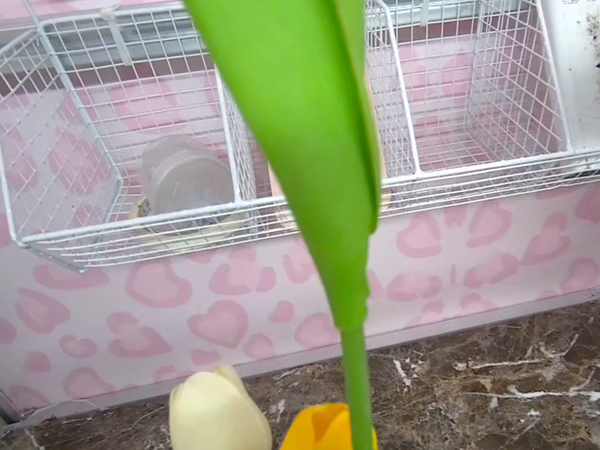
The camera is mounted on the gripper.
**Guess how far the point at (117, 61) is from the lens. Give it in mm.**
346 millimeters

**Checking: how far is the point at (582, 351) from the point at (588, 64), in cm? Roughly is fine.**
34 centimeters

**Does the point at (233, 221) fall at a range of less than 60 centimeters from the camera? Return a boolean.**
True

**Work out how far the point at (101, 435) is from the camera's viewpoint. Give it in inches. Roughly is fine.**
21 inches

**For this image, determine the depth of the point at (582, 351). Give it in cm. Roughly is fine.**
46 centimeters

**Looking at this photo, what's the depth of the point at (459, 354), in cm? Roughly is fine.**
50 centimeters

